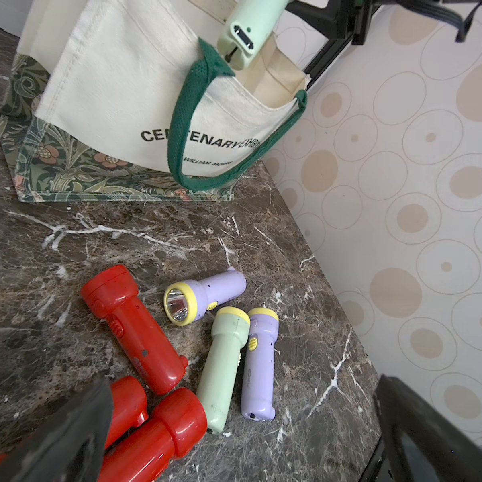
The z-distance from the camera to the lilac flashlight at (x=264, y=320) is 0.36 m.
From the end effector fingertips to the red flashlight at (x=111, y=292) it is 0.19 m.
Getting the fingertips onto the green handle at (x=207, y=67) requires moving 0.03 m left, 0.10 m up and 0.17 m forward.
Straight-line range from the fingertips to the pale green flashlight at (x=231, y=320): 0.23 m.
Seen from the wrist camera, the lilac flashlight at (x=264, y=320) is offset from the fingertips by 0.03 m right.
